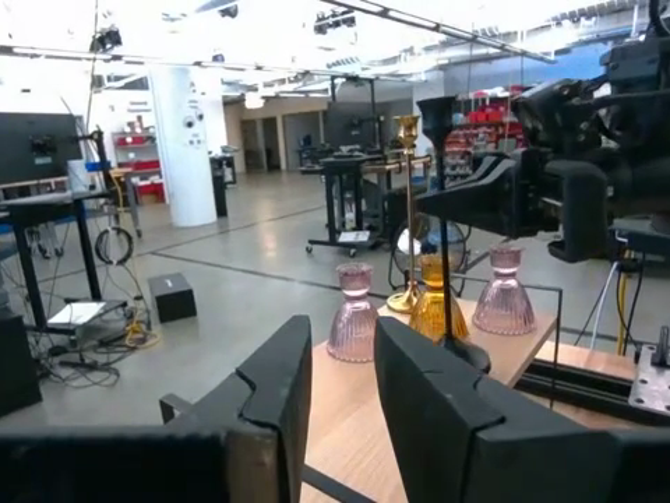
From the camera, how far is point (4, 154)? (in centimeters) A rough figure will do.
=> 254 centimeters
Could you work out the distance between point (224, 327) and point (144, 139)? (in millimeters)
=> 4188 millimeters
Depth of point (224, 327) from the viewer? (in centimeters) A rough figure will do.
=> 304 centimeters
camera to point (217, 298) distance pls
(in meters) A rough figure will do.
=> 3.58 meters
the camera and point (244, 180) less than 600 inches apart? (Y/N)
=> Y
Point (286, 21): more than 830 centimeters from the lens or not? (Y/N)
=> N
